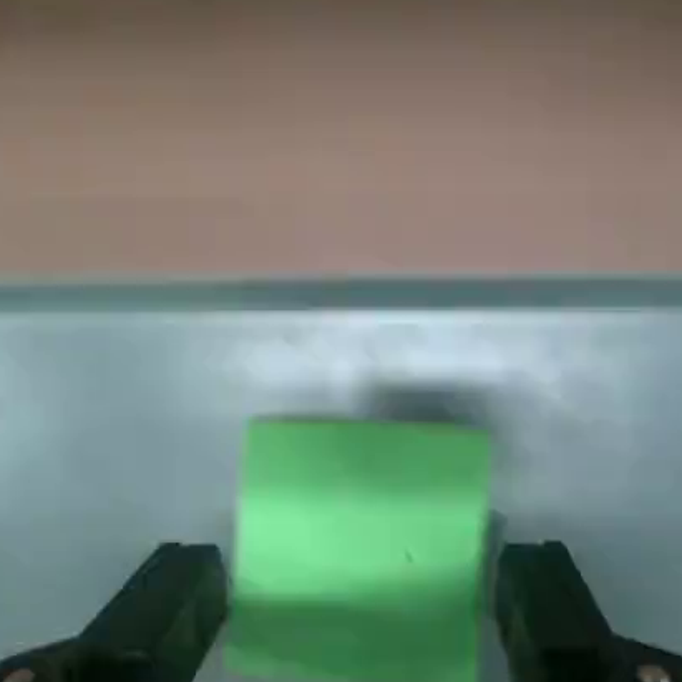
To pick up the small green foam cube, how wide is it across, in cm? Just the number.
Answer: 5.8
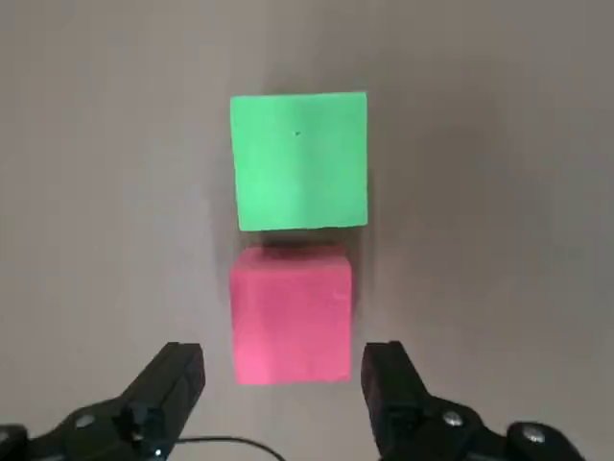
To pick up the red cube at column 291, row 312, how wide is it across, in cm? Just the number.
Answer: 5.9
